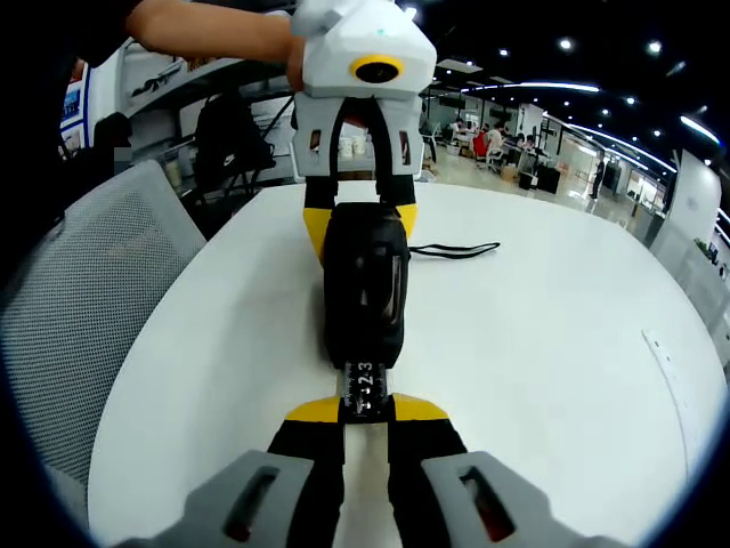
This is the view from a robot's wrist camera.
Operator: How much farther than pixel (172, 263) is pixel (426, 201) from the camera, in inches? A rough figure will do. Spell it out.
Robot: six inches
Operator: How much farther than pixel (375, 450) is pixel (257, 320) from the camera, in inches? A rough figure will do. Spell it out.
Robot: three inches
Operator: How much farther than pixel (364, 256) is pixel (422, 307) from the camera, in inches? A rough figure will do. Spell it out.
Robot: three inches
Operator: How far is the blade at (365, 387) away from pixel (422, 307), in inches? A rough figure will do. Spell it out.
Robot: four inches
